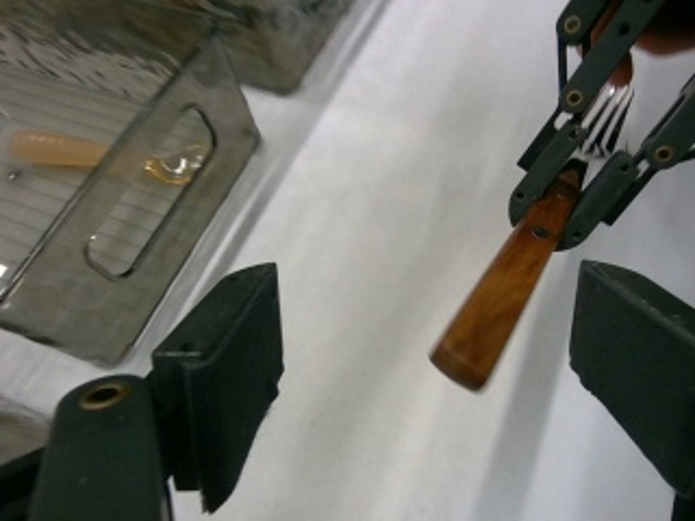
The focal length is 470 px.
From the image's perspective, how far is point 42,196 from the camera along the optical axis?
28.3 centimetres

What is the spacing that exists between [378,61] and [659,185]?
18.2cm

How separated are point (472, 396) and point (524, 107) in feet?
0.563

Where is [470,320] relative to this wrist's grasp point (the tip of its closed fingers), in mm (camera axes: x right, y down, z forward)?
(13, 10, 17)

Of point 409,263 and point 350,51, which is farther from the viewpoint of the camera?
point 350,51

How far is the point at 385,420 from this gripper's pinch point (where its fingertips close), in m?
0.108

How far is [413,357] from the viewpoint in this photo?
0.690 ft

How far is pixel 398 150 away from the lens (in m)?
0.266

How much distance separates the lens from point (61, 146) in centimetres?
27.7

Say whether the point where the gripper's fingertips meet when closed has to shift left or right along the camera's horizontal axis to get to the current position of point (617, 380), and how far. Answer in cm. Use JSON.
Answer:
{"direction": "right", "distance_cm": 2.9}

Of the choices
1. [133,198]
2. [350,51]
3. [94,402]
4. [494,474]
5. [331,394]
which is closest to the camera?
[94,402]

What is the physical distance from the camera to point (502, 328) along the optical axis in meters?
0.126

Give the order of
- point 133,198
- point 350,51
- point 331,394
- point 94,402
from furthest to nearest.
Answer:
point 350,51, point 133,198, point 331,394, point 94,402

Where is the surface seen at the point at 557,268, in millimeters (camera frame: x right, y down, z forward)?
(102, 4, 220)

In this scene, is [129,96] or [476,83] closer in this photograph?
[476,83]

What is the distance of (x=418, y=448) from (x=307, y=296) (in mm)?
87

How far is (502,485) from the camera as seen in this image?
18.1 cm

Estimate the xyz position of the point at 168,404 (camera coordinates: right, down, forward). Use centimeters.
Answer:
(-2.5, 2.1, 6.9)

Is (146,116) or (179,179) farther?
(179,179)

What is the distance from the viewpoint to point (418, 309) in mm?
221

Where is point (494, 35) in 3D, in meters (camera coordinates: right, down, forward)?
(0.096, -0.147, 0.299)

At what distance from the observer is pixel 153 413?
0.210ft

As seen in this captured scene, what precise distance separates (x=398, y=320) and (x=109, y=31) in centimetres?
21.8

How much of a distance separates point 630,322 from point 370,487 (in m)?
0.144

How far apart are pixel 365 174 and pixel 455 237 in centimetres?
6.3

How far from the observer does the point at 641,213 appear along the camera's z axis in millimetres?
226

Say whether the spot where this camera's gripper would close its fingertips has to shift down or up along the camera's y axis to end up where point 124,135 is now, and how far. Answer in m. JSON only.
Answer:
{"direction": "up", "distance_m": 0.055}
